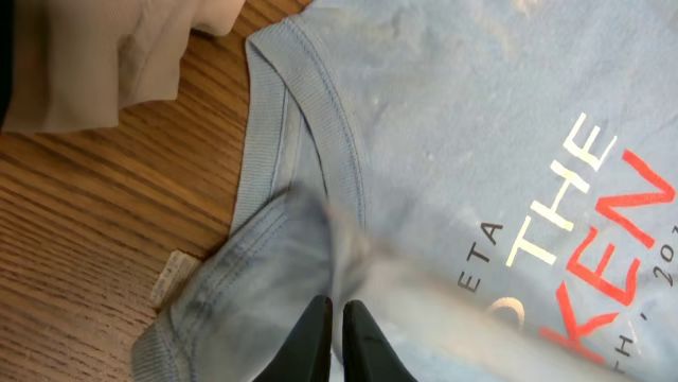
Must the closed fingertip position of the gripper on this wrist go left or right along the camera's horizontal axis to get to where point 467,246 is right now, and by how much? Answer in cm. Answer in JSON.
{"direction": "right", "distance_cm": 7.1}

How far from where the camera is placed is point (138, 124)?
142 mm

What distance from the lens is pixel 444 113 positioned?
177mm

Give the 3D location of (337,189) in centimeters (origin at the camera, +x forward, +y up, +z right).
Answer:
(16.7, 0.1, -0.1)

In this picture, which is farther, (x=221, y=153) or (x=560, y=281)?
(x=560, y=281)

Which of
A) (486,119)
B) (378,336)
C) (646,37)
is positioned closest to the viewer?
(378,336)

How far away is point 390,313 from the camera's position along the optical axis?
0.18m

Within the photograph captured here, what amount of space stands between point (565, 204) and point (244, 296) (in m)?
0.19

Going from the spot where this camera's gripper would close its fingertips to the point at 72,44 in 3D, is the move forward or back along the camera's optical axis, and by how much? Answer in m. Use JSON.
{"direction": "back", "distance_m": 0.019}

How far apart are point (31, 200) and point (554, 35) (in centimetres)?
26.3

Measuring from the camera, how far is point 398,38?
0.17 meters

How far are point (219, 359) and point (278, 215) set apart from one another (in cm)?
7.2

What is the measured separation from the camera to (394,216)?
177mm

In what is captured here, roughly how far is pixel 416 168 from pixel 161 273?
13.0cm

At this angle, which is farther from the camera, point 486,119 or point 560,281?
point 560,281

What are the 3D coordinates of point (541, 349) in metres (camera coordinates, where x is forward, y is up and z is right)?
(0.211, -0.097, 0.125)

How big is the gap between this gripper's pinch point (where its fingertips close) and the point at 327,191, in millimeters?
78

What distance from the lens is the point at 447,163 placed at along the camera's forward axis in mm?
181

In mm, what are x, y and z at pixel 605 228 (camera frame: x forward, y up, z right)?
(215, -23, 168)

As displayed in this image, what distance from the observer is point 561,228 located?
20.6cm

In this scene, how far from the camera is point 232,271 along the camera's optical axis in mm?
156

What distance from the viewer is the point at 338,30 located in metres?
0.16

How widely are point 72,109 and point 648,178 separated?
29.9cm

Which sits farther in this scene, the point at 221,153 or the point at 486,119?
the point at 486,119

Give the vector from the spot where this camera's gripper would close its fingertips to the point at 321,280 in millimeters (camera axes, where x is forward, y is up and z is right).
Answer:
(72, -9, -8)

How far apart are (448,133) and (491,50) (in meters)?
0.05

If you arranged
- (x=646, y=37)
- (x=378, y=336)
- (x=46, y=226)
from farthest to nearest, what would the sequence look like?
(x=646, y=37) > (x=46, y=226) > (x=378, y=336)
